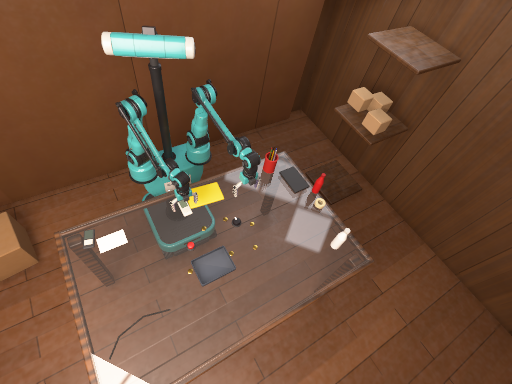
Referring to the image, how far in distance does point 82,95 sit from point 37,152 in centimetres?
60.1

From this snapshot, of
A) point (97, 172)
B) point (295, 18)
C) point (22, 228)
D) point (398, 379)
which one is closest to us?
point (398, 379)

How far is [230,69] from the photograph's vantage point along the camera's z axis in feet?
8.280

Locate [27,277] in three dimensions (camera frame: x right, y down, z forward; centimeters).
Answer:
(-168.1, 62.9, 209.9)

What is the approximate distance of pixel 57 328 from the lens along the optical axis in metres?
1.943

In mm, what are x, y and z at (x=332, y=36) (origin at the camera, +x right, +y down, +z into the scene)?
(768, -1561, 2864)

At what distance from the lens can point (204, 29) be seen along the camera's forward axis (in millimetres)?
2125

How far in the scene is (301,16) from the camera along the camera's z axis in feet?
8.155

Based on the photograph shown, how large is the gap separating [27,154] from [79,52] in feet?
3.006

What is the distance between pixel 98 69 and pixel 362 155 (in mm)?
2531

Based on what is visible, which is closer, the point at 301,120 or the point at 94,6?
the point at 94,6

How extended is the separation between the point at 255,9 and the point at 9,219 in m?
2.398

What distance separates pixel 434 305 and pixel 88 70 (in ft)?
10.597

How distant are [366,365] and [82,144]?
2.783 m

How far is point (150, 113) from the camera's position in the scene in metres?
2.441

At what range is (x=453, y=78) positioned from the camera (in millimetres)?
2073

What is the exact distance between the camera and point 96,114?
7.201 ft

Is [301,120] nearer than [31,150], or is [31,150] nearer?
[31,150]

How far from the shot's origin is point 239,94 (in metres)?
2.808

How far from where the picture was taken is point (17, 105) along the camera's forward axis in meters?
1.864

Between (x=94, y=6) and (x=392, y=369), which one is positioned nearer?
(x=94, y=6)

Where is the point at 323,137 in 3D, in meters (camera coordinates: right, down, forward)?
(0.816, -0.659, 3.447)

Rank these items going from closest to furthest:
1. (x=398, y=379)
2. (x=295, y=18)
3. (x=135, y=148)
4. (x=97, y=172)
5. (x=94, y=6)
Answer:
(x=135, y=148), (x=94, y=6), (x=398, y=379), (x=295, y=18), (x=97, y=172)
